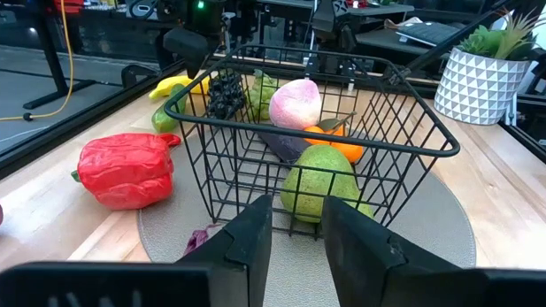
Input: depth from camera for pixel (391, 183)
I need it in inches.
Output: 15.2 inches
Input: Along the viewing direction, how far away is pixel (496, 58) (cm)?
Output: 57.0 centimetres
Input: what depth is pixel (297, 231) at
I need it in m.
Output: 0.308 metres
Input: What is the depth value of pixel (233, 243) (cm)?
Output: 6.7 centimetres
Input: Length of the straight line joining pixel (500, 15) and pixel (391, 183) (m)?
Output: 0.481 metres
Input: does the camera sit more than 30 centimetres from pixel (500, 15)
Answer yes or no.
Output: yes
